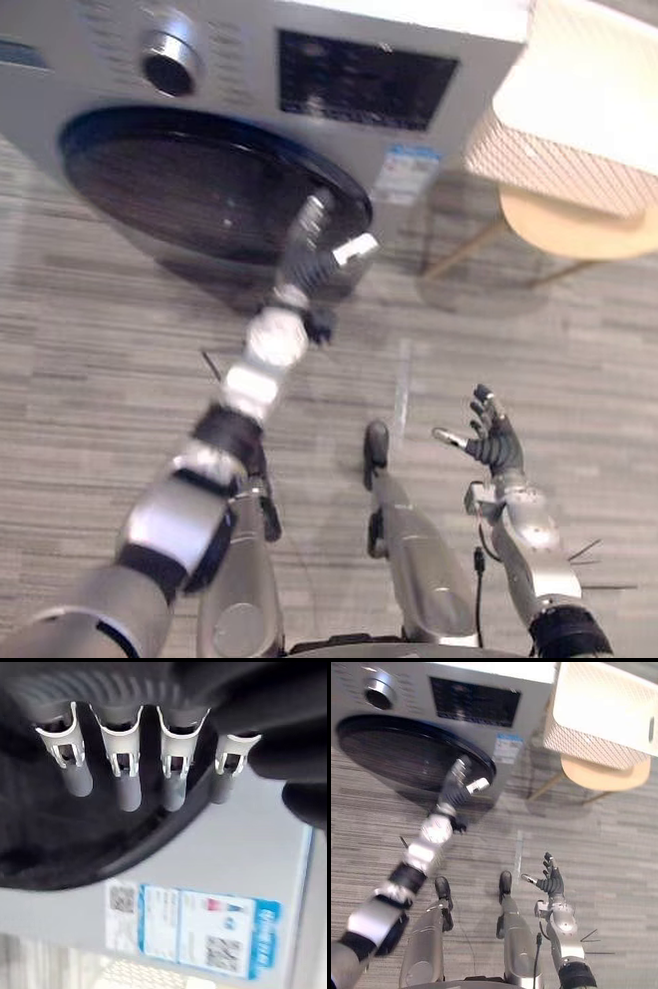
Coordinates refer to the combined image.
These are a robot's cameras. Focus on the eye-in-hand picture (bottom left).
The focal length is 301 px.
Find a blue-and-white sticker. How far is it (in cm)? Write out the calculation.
Location: (204, 931)
Edge pixels: (106, 920), (277, 942)
Apparent size = sqrt((277 - 106)^2 + (942 - 920)^2) = 172 px
Physical size: about 14.8 cm
Depth = focal length * physical size / apparent size = 301 * 14.8 / 172 = 25.9 cm
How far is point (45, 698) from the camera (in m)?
0.075
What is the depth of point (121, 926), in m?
0.270
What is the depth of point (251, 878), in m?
0.237
